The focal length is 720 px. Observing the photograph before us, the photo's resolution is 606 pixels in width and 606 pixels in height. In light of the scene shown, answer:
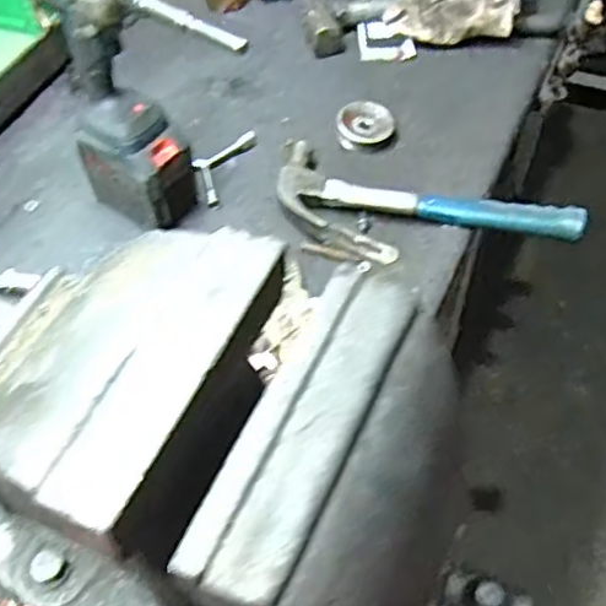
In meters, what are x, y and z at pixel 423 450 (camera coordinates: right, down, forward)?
(0.066, 0.081, 0.393)

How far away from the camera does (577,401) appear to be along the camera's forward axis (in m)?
1.51

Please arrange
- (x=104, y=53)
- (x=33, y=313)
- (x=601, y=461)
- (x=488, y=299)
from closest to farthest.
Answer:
(x=33, y=313) → (x=104, y=53) → (x=601, y=461) → (x=488, y=299)

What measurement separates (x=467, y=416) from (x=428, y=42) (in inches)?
32.71

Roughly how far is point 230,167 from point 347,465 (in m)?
0.55

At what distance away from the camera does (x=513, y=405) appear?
1.52 m

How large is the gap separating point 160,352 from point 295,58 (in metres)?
0.63

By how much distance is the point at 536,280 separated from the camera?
1.80 m

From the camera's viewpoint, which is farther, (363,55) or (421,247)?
(363,55)

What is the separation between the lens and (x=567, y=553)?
1284mm

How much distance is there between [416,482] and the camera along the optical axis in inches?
15.18

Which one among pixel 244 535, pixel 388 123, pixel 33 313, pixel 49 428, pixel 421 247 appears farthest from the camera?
pixel 388 123

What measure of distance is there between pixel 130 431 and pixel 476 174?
0.57 meters

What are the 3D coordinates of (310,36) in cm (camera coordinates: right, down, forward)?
(0.9, -33.5, 93.1)

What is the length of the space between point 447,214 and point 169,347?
0.47m

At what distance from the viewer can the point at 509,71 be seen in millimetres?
902

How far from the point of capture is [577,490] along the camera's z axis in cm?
144.9

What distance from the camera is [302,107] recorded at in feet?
2.88

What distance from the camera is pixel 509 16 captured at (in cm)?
90.4

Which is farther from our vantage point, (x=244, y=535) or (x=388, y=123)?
(x=388, y=123)

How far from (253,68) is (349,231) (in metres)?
0.28

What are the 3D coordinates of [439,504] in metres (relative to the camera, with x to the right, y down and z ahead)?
(0.079, 0.117, 0.413)

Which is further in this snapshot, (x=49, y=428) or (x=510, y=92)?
(x=510, y=92)
